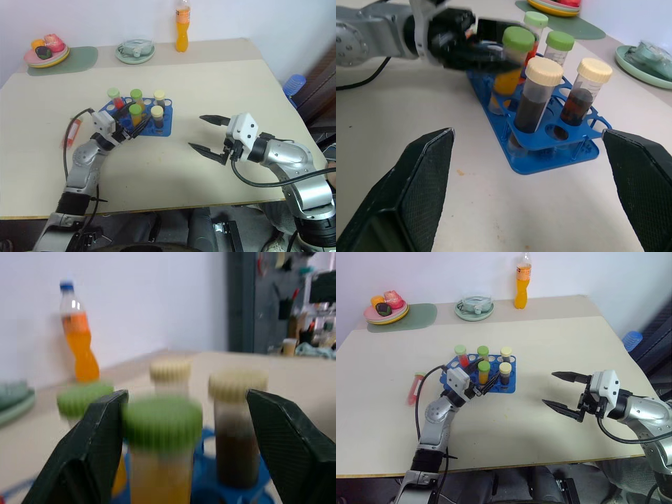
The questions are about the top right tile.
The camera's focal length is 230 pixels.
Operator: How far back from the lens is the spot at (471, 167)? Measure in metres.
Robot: About 0.251 m.
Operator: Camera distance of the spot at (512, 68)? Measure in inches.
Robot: About 10.3 in.
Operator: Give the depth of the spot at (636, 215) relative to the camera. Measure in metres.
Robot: About 0.075 m.
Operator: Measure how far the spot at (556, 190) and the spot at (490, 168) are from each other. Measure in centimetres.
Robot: About 7.6 cm.
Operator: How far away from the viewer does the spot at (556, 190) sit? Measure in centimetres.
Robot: About 24.9 cm.
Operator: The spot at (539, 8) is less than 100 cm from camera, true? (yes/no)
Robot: Yes.
